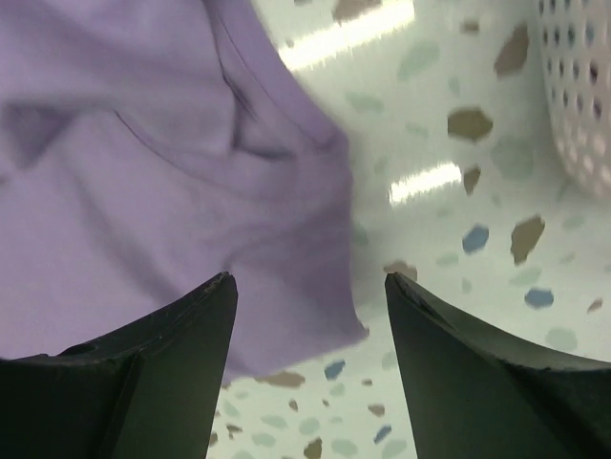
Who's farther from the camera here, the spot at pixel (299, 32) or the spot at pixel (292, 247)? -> the spot at pixel (292, 247)
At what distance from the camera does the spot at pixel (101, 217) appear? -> 19.5 cm
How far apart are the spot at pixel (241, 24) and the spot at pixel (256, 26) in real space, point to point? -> 0.7 cm
